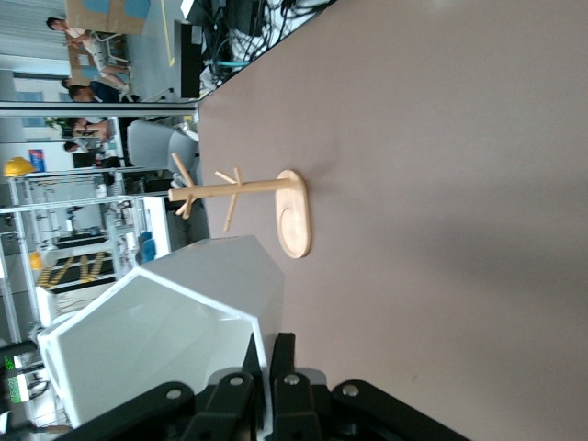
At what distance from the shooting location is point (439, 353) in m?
0.572

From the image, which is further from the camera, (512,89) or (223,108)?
(223,108)

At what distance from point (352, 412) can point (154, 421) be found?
56mm

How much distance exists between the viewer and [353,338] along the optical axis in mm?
771

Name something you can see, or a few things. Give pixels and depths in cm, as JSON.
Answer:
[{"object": "cup", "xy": [165, 331], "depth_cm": 17.6}]

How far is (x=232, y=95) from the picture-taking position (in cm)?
111.9

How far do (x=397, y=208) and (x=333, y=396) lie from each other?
1.718ft

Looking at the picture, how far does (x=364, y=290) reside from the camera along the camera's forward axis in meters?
0.714

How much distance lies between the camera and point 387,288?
65.4 cm

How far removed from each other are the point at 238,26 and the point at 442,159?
776 mm

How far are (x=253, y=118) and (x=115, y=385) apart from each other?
94.5 centimetres

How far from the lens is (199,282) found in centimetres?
13.6

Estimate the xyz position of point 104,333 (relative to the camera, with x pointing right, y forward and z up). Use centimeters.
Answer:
(-8.1, 14.8, -4.7)

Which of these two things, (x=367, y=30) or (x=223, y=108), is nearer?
(x=367, y=30)

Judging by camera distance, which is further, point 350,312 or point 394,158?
point 350,312

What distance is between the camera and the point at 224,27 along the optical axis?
3.560 ft

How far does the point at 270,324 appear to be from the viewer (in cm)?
14.4

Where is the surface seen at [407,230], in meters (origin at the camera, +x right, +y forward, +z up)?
(0.185, 0.591, -0.014)
